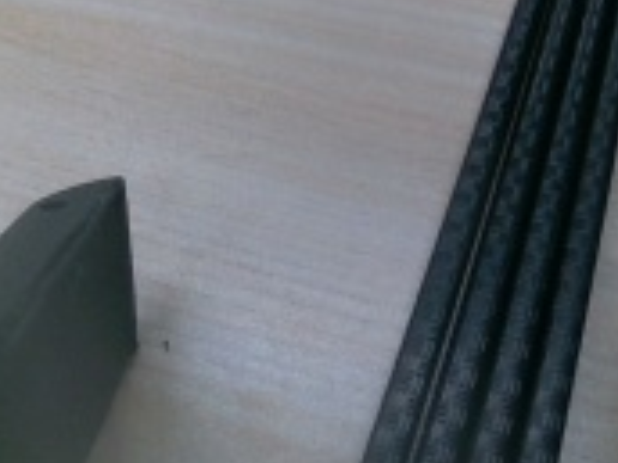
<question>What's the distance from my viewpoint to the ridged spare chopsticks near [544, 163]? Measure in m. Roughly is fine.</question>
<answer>0.11 m</answer>
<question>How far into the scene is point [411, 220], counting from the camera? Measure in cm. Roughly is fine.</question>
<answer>11 cm</answer>
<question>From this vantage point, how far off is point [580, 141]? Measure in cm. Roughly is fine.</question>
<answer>12 cm</answer>
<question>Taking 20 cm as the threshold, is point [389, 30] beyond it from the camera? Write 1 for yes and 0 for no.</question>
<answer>0</answer>
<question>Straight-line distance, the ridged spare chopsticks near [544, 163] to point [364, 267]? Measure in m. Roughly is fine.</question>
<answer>0.03 m</answer>
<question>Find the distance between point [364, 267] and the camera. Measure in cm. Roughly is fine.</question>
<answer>11 cm</answer>
